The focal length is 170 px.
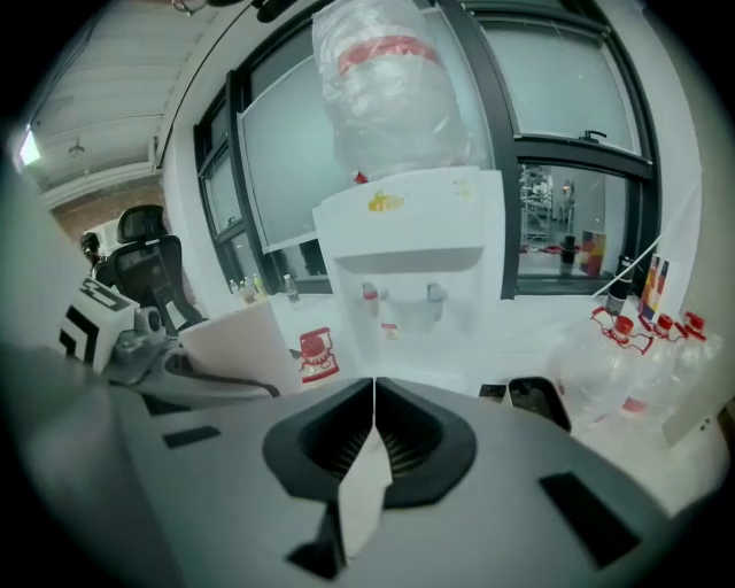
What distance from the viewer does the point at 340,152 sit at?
0.952ft

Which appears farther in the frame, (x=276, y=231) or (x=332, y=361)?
(x=276, y=231)

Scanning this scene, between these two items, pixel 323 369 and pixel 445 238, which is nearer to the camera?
pixel 445 238

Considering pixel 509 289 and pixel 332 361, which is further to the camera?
pixel 509 289

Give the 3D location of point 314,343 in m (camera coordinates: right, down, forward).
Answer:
(-0.164, 0.140, 0.460)

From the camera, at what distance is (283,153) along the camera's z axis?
868mm

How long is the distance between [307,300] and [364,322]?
859mm

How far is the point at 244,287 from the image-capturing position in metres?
1.30

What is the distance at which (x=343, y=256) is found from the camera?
0.29 metres

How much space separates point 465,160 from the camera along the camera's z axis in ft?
0.77

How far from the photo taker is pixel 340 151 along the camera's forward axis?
28.9 cm

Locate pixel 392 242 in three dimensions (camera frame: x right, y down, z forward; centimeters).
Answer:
(2.7, -7.2, 23.9)

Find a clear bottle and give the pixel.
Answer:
[395, 86]

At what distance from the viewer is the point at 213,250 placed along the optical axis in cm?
152.0

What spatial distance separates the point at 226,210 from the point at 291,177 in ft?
3.21

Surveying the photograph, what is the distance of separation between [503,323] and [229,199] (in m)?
2.19

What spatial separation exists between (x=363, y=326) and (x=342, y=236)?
0.625 ft

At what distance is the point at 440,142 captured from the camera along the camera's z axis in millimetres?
219
